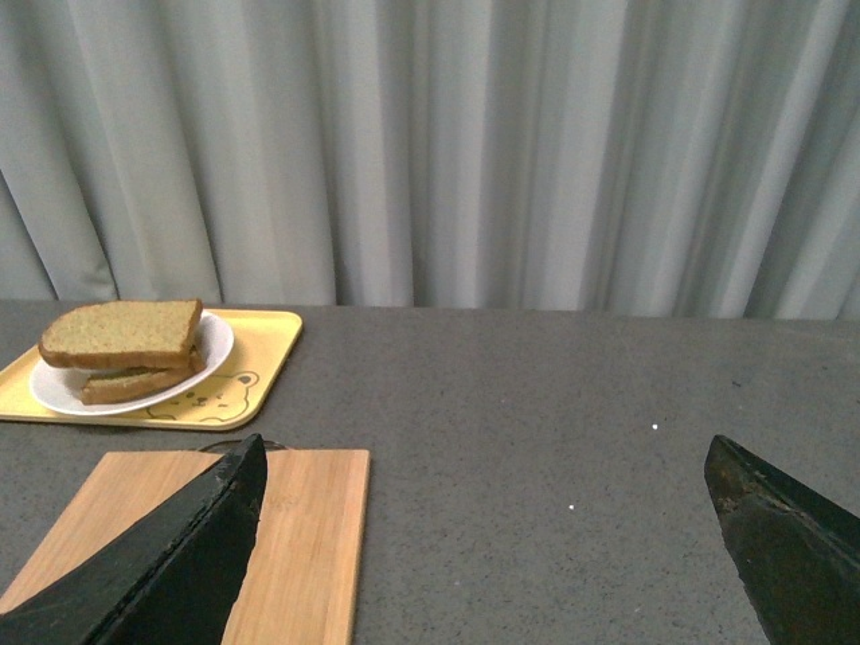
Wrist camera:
Prompt: does the gripper need to shift right to line up with the wooden board at pixel (297, 598)
Response: no

Prompt: wrist camera: gripper needs up or down to point at the wooden board at pixel (297, 598)?
Response: down

Prompt: Along the gripper's forward direction, how far do the fingertips have left to the wooden board at pixel (297, 598) (centimeters)? Leave out the unit.
Response: 13.9

